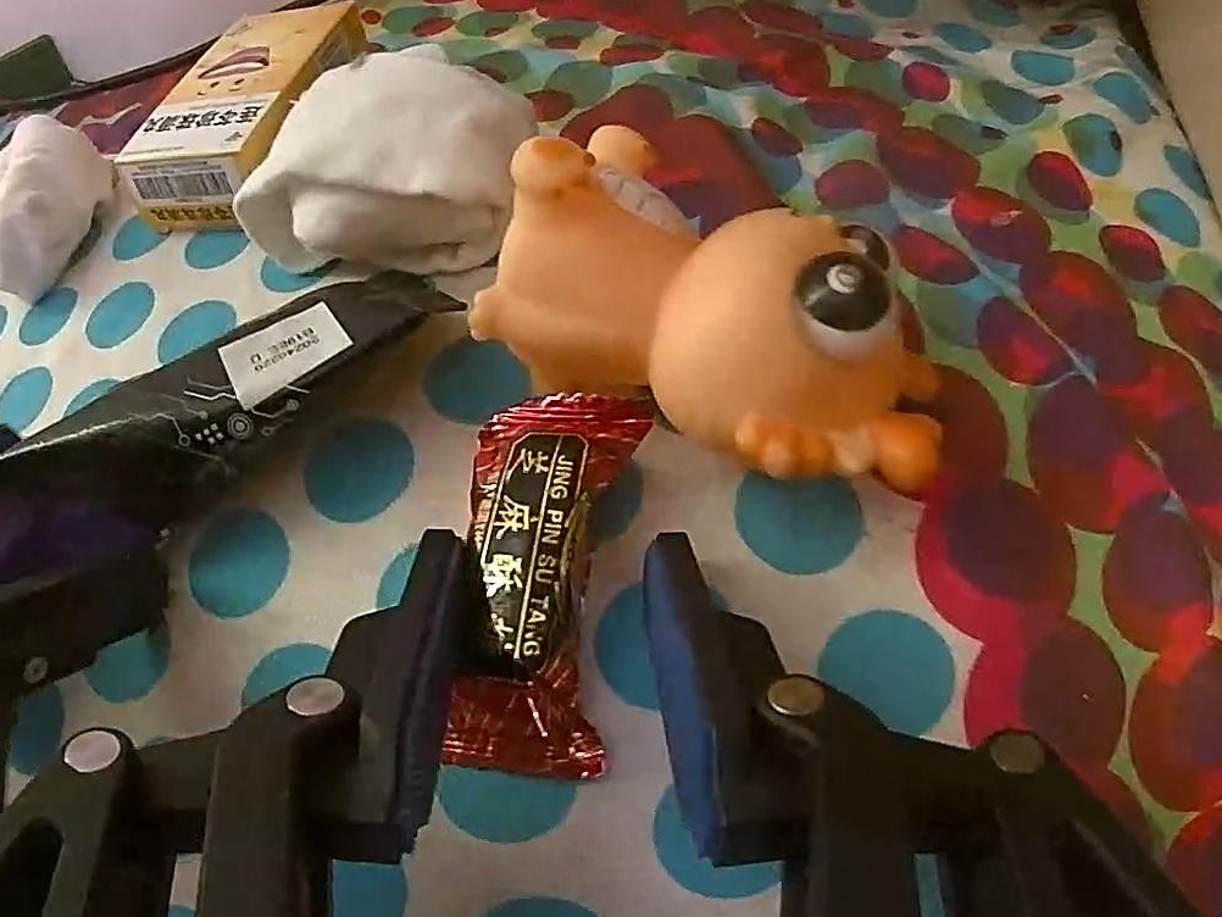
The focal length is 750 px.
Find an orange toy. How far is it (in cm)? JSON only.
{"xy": [757, 331], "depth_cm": 10.6}
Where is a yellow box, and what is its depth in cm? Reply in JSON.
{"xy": [216, 121], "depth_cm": 18.9}
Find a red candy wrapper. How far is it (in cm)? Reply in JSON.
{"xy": [548, 457], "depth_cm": 12.3}
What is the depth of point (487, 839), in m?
0.10
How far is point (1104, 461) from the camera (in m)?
0.12
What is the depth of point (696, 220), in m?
0.18
